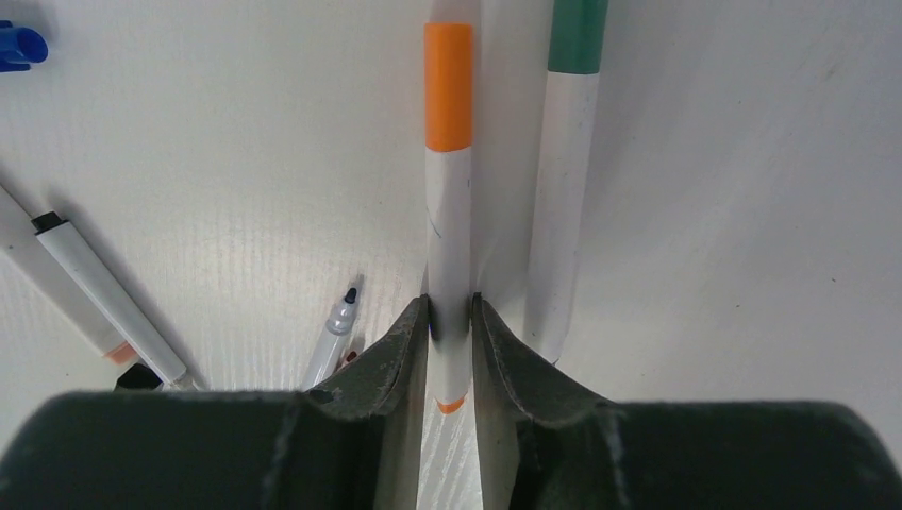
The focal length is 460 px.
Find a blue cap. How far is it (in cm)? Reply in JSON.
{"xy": [23, 47], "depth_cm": 12.3}
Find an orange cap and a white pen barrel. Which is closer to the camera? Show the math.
Orange cap: pixel (446, 36), depth ≈ 10.9 cm
White pen barrel: pixel (67, 247), depth ≈ 15.4 cm
Comparison: 10.9 < 15.4
Closer: orange cap
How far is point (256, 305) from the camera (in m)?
0.16
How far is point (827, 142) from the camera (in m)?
0.12
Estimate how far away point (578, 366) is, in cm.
15.8
